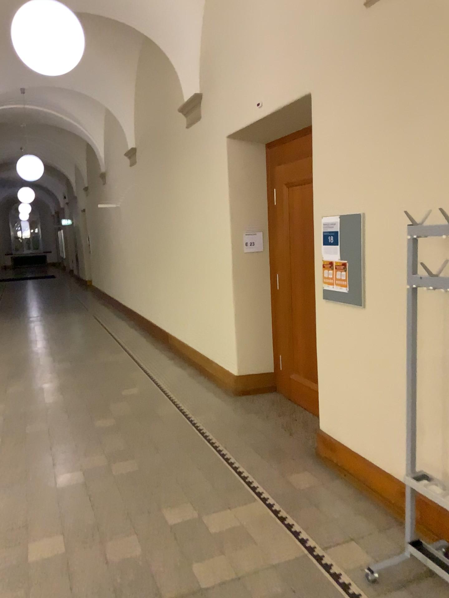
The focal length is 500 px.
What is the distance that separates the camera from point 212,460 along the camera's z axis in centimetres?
381

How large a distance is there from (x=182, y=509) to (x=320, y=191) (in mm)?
2282

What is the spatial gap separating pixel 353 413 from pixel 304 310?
4.71ft

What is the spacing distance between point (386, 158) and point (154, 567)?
2.58 metres

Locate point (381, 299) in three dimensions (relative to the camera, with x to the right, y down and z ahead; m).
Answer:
(0.95, 0.04, 2.99)

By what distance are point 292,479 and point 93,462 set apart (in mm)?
1537

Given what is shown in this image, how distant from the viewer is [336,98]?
10.5 ft

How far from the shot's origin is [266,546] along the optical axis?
2.75 metres

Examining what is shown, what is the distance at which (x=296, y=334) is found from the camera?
4.79 m

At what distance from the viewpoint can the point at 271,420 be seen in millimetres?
4566

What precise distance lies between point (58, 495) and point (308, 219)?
296 cm

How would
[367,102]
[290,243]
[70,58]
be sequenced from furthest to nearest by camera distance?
[290,243] → [70,58] → [367,102]

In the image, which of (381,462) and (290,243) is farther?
(290,243)

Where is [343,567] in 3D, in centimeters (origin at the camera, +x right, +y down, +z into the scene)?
(62, 141, 254)

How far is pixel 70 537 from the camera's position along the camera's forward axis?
9.50ft

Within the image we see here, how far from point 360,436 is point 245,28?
11.8 ft

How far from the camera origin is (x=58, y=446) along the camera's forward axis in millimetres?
4168

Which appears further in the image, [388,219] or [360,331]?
[360,331]

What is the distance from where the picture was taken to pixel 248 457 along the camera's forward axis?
3818 mm

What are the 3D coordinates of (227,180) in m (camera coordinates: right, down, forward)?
(0.03, -1.11, 4.90)

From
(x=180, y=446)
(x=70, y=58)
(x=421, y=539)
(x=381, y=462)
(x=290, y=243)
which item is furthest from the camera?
(x=290, y=243)

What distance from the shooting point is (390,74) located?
2.72m

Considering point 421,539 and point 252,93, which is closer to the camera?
point 421,539
